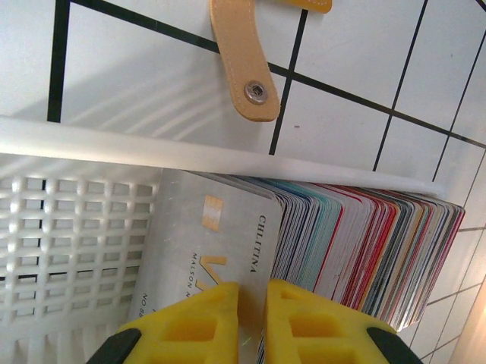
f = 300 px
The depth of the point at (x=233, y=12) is 12.2 centimeters.
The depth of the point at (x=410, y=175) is 25.1 centimeters.
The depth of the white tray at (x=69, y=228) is 11.4 centimeters.
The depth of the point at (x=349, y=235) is 11.5 centimeters.
